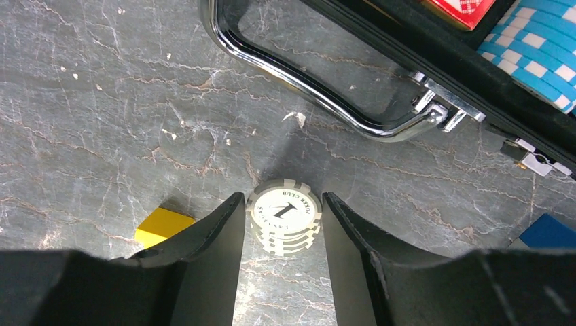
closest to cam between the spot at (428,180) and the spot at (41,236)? spot at (428,180)
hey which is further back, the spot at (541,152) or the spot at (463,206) spot at (463,206)
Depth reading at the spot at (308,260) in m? 0.186
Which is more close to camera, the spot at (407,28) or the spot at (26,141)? spot at (407,28)
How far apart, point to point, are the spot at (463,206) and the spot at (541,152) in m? 0.055
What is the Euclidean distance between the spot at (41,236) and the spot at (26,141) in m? 0.069
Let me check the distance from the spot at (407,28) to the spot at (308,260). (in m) 0.140
